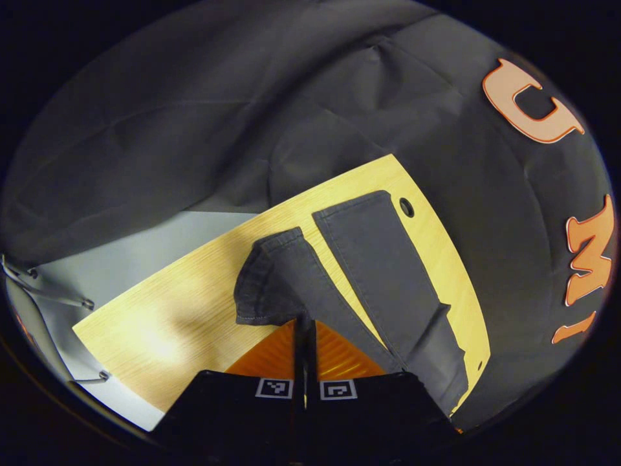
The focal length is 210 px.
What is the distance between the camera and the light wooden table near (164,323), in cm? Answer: About 15.2 centimeters.
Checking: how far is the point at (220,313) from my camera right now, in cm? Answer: About 18.8 centimeters.
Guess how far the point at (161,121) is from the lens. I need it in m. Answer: About 0.337 meters.
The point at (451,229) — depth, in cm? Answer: About 56.2 centimeters.
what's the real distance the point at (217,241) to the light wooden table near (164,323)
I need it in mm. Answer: About 120 millimeters.
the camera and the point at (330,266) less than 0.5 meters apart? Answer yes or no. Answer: Yes.
